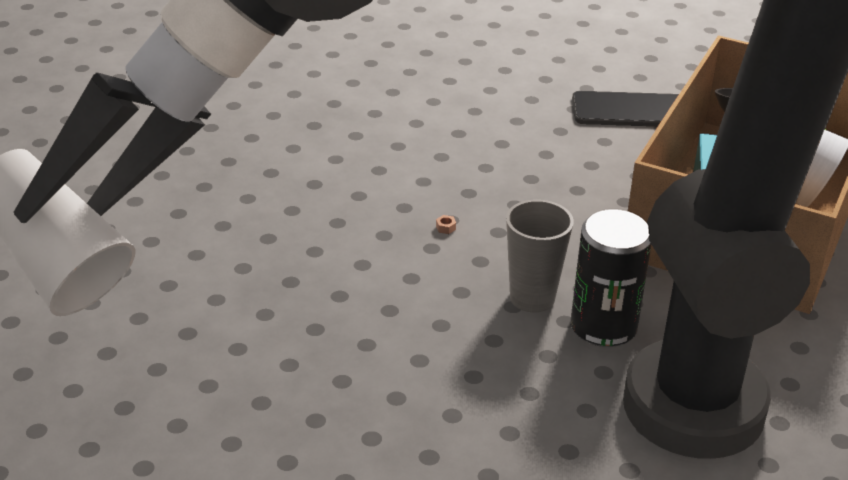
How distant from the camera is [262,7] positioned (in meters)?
0.811

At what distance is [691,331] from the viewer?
1073 millimetres

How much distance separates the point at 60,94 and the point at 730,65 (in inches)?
32.14

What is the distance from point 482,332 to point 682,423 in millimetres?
229

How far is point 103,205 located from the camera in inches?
35.87

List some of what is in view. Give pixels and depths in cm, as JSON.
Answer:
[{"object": "phone", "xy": [621, 108], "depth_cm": 156.8}, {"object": "cup", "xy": [536, 254], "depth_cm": 121.8}]

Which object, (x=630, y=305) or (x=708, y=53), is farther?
(x=708, y=53)

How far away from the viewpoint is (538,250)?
3.982ft

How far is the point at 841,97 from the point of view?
145.7cm

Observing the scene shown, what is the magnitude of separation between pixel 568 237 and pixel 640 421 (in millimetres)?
195

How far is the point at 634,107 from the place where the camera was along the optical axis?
157.1 centimetres

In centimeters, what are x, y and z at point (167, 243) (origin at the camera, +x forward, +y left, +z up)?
(134.9, 27.1, -0.4)

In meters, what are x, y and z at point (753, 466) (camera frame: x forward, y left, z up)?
(1.115, -0.288, -0.198)

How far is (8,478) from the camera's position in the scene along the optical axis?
1086 mm

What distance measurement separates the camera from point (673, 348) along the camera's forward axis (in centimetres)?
110.1

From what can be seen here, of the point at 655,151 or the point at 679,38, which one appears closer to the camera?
the point at 655,151

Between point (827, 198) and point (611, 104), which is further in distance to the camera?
point (611, 104)

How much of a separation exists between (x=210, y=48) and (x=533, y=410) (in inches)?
19.79
